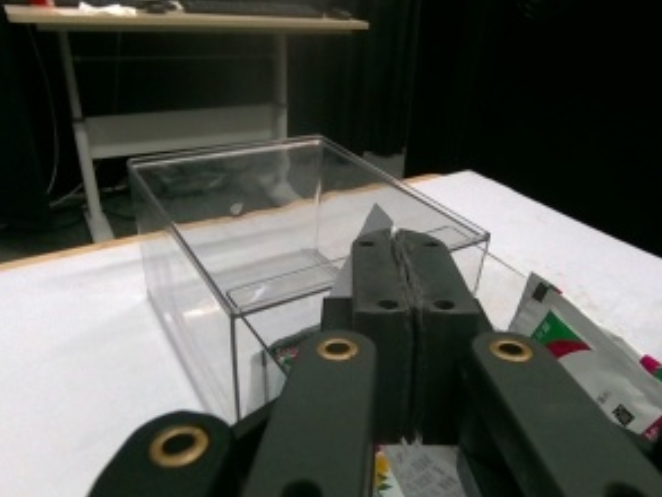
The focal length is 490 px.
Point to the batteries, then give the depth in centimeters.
Not visible.
Say whether the spot at pixel column 37, row 425 is located less than 40 cm from the camera that shot this. Return a boolean.
True
What's the camera depth reading for the box seen at column 240, row 166?
37.1 cm.
